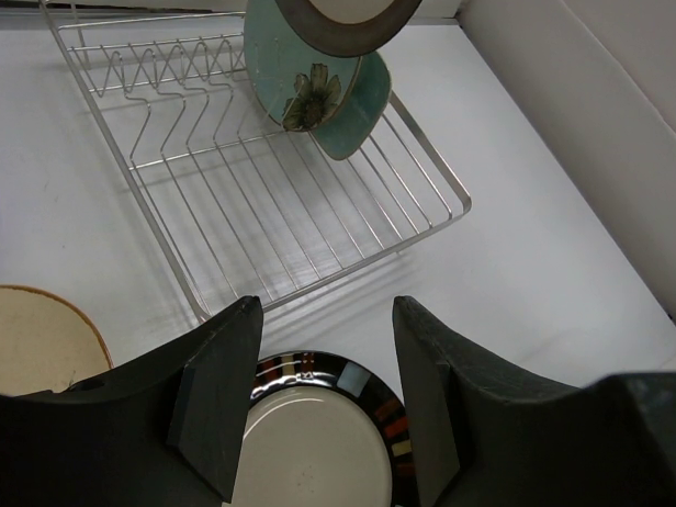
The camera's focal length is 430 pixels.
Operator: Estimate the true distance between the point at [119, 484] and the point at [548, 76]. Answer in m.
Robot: 0.891 metres
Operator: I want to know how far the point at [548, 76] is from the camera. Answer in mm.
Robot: 768 millimetres
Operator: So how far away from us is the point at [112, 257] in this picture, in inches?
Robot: 16.2 inches
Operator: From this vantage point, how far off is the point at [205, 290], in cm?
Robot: 42.7 centimetres
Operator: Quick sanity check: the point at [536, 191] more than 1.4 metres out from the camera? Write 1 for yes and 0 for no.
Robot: 0
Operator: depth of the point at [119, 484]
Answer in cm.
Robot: 6.1 centimetres
